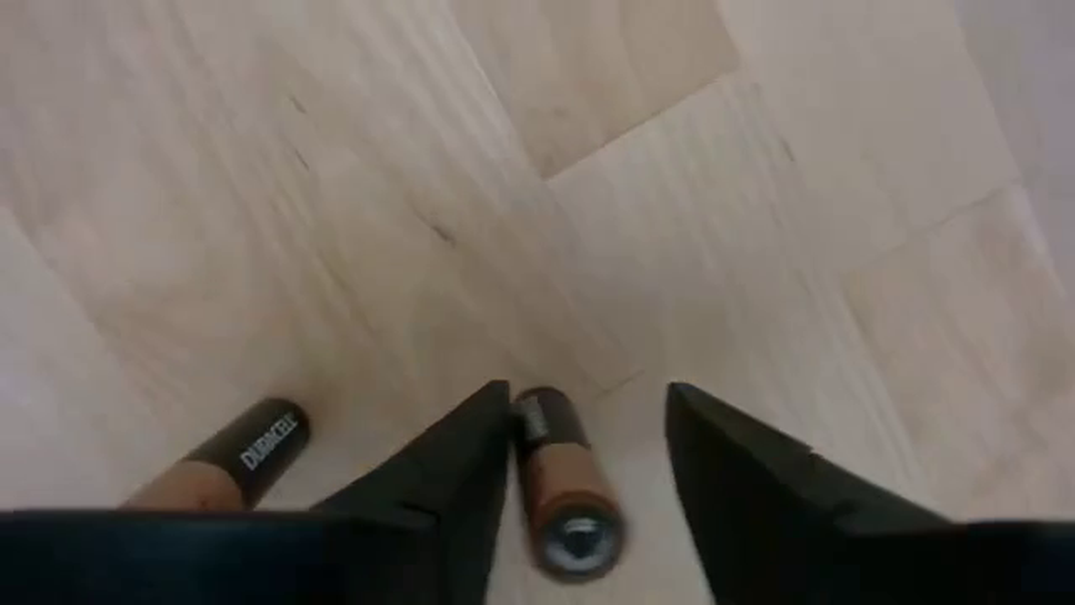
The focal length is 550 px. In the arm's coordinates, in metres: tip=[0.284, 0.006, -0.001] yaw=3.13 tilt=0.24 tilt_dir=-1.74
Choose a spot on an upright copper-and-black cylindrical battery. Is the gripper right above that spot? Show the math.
Upright copper-and-black cylindrical battery: at (560, 488)
Where the gripper would land: (589, 390)
Error right in the picture ≈ -0.009 m
Error up in the picture ≈ -0.004 m
Picture right, in the arm's axes = (cos(yaw), sin(yaw)) = (cos(3.13), sin(3.13)) = (-1.000, 0.012)
Picture up, in the arm's axes = (-sin(yaw), cos(yaw)) = (-0.012, -1.000)
Move = error right × picture right + error up × picture up = -0.009 × (-1.000, 0.012) + (-0.004) × (-0.012, -1.000) = (0.009, 0.004) m
New position = tip + move = (0.284, 0.006) + (0.009, 0.004) = (0.293, 0.010) m
Length of the move = √(0.009² + 0.004²) = 0.010 m
Lined up (within 0.02 m)? 0.010 < 0.02, so yes
